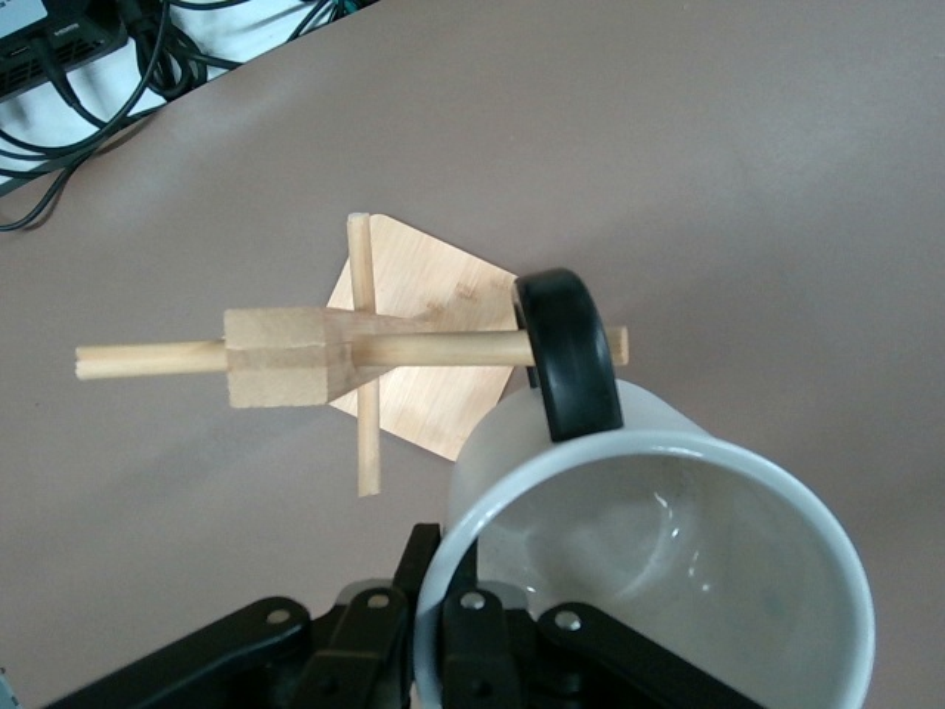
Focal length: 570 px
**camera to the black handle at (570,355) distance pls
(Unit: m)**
about 0.120 meters

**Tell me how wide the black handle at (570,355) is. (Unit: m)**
about 0.016 meters

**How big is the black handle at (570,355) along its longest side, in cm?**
about 3.8 centimeters

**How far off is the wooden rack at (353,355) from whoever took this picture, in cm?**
about 17.0 centimeters

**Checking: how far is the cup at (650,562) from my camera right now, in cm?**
about 18.9 centimeters

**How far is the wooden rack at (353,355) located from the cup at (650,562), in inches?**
about 4.6 inches

